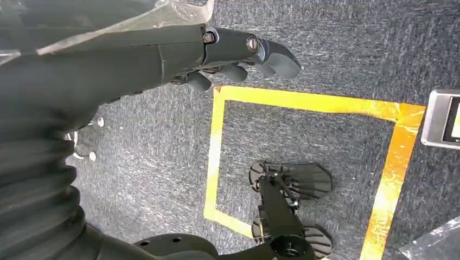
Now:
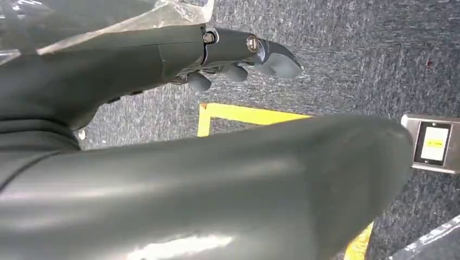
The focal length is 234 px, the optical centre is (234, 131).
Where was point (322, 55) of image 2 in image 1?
[341, 29]
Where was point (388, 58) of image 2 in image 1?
[416, 28]
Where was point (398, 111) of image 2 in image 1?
[426, 86]
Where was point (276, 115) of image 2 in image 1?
[293, 96]
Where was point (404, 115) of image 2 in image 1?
[433, 91]
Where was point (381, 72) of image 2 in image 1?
[407, 44]
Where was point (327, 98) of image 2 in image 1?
[347, 75]
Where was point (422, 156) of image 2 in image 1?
[453, 134]
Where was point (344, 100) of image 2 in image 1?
[366, 77]
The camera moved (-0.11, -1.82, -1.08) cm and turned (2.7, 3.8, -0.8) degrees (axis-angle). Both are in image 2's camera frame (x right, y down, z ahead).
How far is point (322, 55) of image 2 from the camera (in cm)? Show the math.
Same point in image 1: (341, 29)
Lens distortion: small
Corrected for the turn = (341, 29) rotated by (-2.7, -3.8, 0.8) degrees = (322, 46)
Shift in y = 46 - 55 = -9 px, too small to triangulate
Depth ≈ 54.4 cm
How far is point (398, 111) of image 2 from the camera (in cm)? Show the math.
Same point in image 1: (426, 86)
Lens distortion: small
Corrected for the turn = (426, 86) rotated by (-2.7, -3.8, 0.8) degrees = (401, 102)
Shift in y = 102 - 111 = -9 px, too small to triangulate
Depth ≈ 48.8 cm
